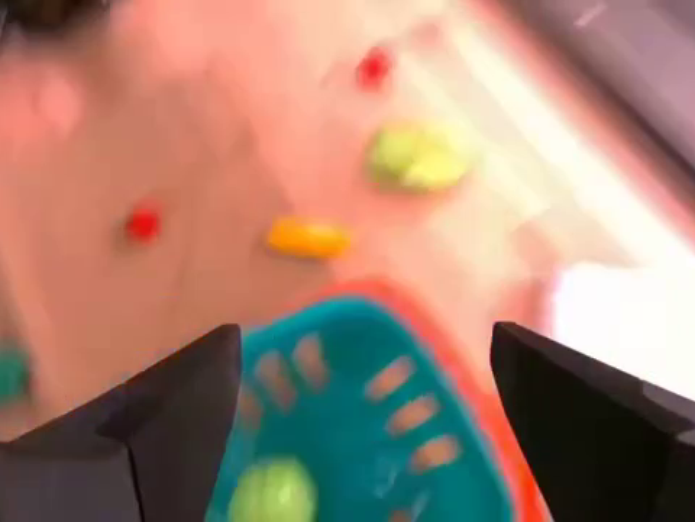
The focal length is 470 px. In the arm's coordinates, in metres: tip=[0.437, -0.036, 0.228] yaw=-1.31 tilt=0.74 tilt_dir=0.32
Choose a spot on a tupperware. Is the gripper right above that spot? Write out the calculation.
Tupperware: pixel (348, 392)
Going straight down, the gripper lands at: (359, 414)
Error right in the picture ~ -0.009 m
Error up in the picture ~ 0.015 m
Picture right, in the arm's axes = (cos(yaw), sin(yaw)) = (cos(-1.31), sin(-1.31)) = (0.258, -0.966)
Picture up, in the arm's axes = (-sin(yaw), cos(yaw)) = (0.966, 0.258)
Move = error right * picture right + error up * picture up = -0.009 * (0.258, -0.966) + 0.015 * (0.966, 0.258) = (0.012, 0.013) m
New position = tip + move = (0.437, -0.036) + (0.012, 0.013) = (0.449, -0.023) m
Distance to move = sqrt(0.012**2 + 0.013**2) = 0.018 m
Lined up (within 0.02 m)? 0.018 < 0.02, so yes
